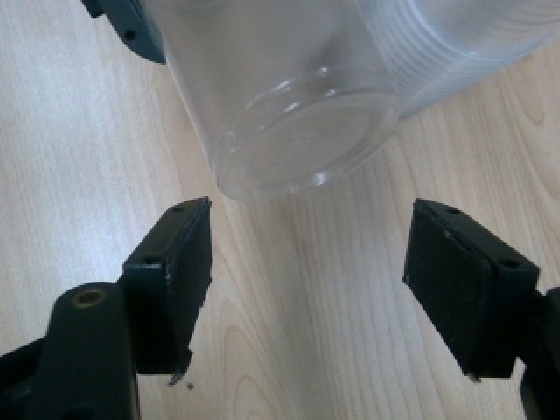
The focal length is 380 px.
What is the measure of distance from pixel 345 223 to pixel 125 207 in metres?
0.127

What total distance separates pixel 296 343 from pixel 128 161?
14.2 cm

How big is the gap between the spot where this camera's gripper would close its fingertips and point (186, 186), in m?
0.119

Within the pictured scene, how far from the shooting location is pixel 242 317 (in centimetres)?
21.8

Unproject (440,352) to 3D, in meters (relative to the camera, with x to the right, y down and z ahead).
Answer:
(0.100, 0.089, 0.238)

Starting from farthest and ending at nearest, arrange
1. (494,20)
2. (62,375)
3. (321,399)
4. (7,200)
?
1. (321,399)
2. (7,200)
3. (494,20)
4. (62,375)

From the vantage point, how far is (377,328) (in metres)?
0.231

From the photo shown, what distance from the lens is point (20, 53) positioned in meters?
0.201

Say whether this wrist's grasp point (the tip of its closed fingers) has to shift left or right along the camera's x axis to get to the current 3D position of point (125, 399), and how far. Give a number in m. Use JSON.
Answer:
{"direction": "left", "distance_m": 0.026}

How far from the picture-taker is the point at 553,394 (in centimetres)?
6.4

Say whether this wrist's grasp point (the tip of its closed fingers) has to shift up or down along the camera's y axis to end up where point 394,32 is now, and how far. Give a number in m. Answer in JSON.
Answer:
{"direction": "up", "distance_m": 0.079}

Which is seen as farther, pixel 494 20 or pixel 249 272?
pixel 249 272

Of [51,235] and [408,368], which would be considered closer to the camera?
[51,235]

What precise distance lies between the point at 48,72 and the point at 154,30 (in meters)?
0.133

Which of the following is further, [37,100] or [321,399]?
[321,399]

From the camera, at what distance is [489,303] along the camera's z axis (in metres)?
0.071

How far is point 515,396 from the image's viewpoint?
24.6cm

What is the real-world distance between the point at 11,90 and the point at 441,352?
29.2cm

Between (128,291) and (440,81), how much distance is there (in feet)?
0.512

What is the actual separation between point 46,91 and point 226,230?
0.406ft

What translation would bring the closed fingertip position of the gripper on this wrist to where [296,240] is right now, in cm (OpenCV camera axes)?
(0.3, 1.2, 11.1)

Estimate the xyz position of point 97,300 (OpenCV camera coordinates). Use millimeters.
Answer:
(-32, 16, 65)

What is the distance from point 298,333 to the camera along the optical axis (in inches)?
8.80

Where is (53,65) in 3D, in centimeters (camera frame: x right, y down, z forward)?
(-12.4, -7.9, 20.3)

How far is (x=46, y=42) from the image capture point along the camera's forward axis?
0.203 metres

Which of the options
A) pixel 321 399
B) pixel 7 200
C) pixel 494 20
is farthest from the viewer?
pixel 321 399

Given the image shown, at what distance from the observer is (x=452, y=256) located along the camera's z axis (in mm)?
82
